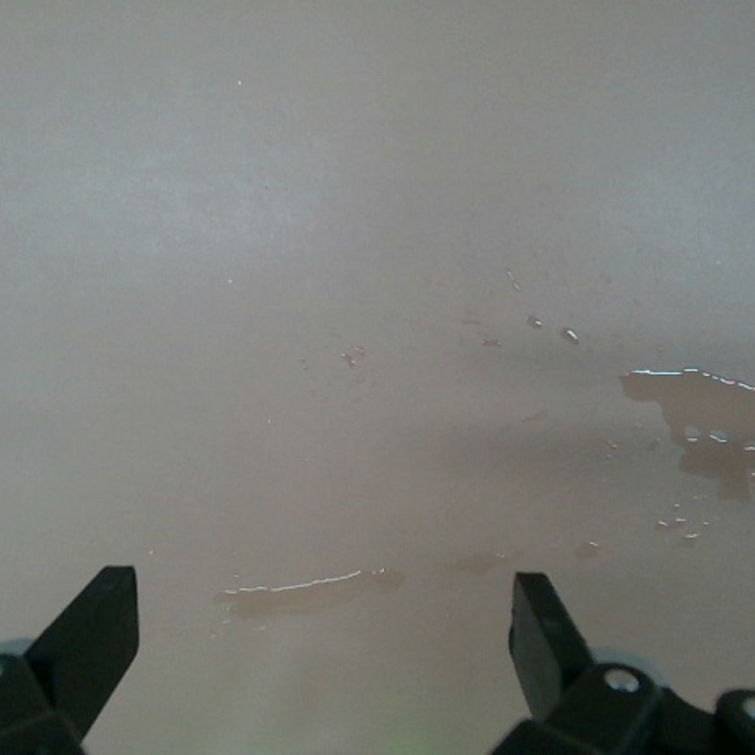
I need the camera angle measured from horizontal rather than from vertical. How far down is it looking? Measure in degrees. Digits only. 80
